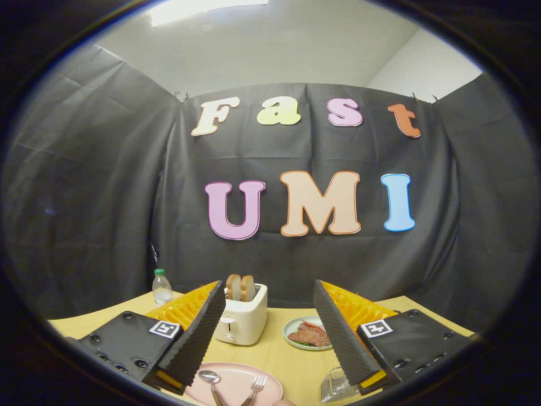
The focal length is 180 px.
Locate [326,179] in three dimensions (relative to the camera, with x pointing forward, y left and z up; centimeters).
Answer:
(76.3, -23.7, 11.7)

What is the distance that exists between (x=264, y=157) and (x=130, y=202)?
720mm

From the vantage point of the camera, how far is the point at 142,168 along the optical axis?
809mm

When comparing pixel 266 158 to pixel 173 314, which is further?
pixel 266 158

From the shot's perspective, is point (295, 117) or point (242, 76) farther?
point (242, 76)

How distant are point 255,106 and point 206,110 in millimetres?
321

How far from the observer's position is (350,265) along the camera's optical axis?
673mm

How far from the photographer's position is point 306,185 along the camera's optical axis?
765 mm

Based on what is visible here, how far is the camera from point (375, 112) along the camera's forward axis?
0.792 m

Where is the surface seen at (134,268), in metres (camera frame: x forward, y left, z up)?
(0.683, 0.684, -0.363)

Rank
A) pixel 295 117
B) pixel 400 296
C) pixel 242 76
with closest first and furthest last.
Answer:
pixel 400 296 < pixel 295 117 < pixel 242 76

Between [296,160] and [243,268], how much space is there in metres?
0.588

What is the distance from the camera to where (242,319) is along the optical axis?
1.159 feet

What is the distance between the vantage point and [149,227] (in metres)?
0.820

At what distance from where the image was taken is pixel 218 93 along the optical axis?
100.7cm

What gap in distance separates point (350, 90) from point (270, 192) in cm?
89.7

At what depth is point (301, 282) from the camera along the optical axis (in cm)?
69.8
